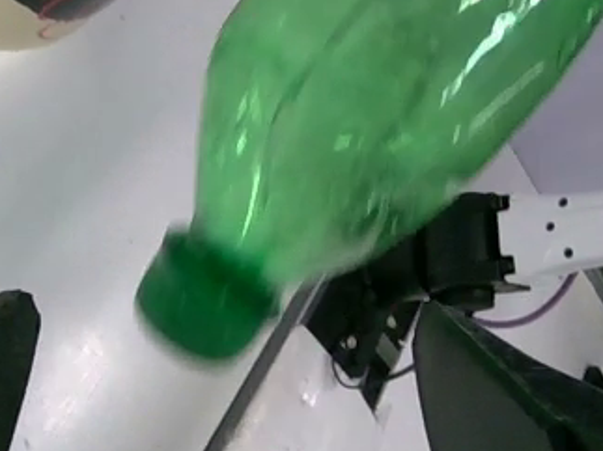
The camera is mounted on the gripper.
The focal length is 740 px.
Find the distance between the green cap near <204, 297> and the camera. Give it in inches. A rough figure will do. 6 inches.
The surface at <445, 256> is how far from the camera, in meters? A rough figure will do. 0.57 meters.
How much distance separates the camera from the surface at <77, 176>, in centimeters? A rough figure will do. 46 centimeters.
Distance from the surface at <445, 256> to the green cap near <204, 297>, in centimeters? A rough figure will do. 44 centimeters.
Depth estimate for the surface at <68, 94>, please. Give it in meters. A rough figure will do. 0.47 meters.
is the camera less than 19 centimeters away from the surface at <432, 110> Yes.
